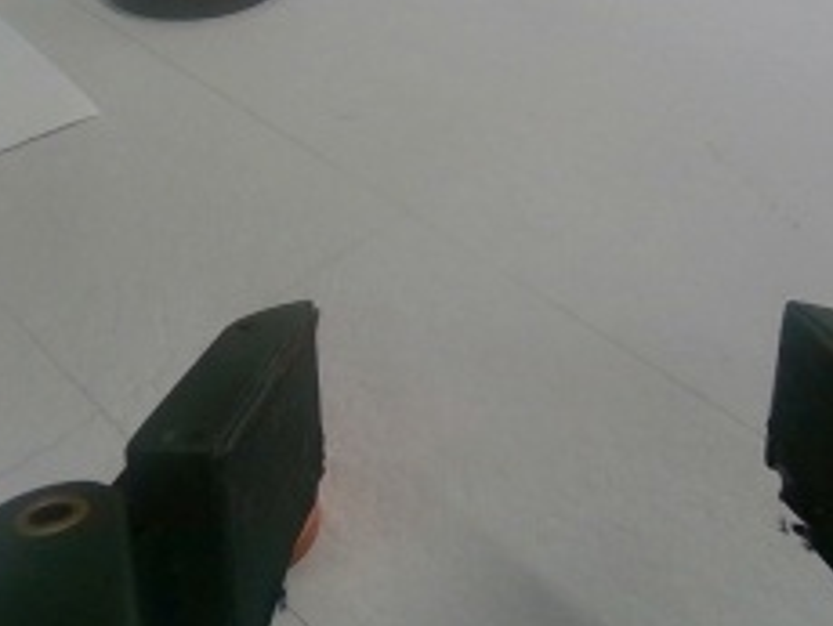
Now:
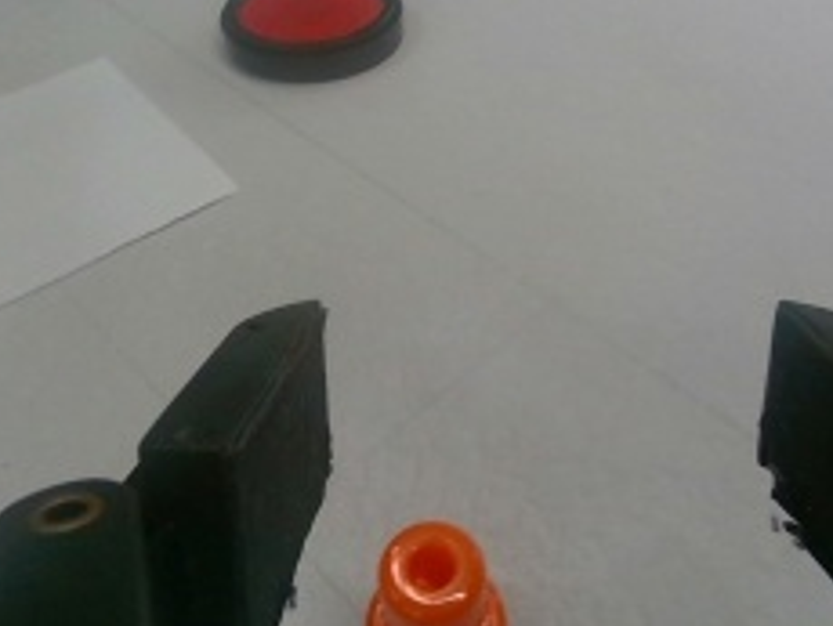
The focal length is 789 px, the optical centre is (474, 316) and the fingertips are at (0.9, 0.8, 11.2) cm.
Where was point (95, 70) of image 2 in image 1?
out of view
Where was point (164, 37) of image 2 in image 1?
out of view
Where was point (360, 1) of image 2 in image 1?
out of view
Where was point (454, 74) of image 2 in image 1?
[333, 12]
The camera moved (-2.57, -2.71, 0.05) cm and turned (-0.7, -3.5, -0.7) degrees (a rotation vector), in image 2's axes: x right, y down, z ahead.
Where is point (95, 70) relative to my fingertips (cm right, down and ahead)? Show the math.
Match in image 1: out of view, so can't triangulate
Estimated depth ≈ 29.4 cm
Right of the camera ≈ -14.2 cm
Down from the camera ≈ -9.3 cm
From the fingertips = (right, down, depth) - fingertips = (-14.2, -9.3, 29.4) - (0.9, 0.8, 11.2) = (-15.1, -10.1, 18.2) cm
If I closed now, would that point be between the fingertips? no
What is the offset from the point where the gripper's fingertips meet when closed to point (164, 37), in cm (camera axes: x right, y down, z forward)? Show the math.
Match in image 1: out of view, so can't triangulate
Estimated depth ≈ 30.9 cm
Right of the camera = (x - centre x) * depth / focal length = (164 - 474) * 30.9 / 789 = -12.1 cm
Down from the camera = (y - centre y) * depth / focal length = (37 - 316) * 30.9 / 789 = -10.9 cm
From the fingertips = (right, down, depth) - fingertips = (-12.1, -10.9, 30.9) - (0.9, 0.8, 11.2) = (-13.0, -11.7, 19.7) cm
If I closed now, would that point be between the fingertips? no
